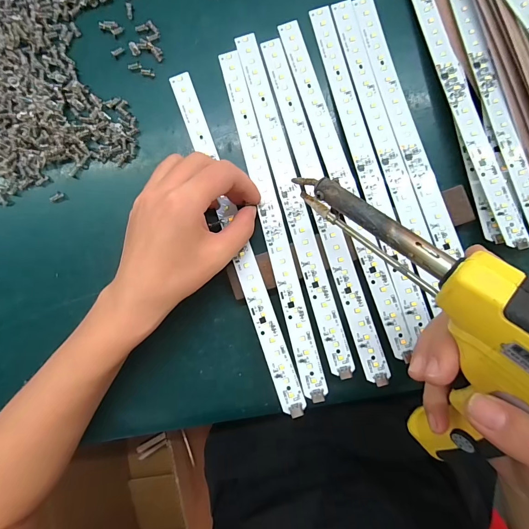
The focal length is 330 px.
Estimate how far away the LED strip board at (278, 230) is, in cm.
26.0
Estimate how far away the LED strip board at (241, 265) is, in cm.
26.0
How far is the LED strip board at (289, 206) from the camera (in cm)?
26.2
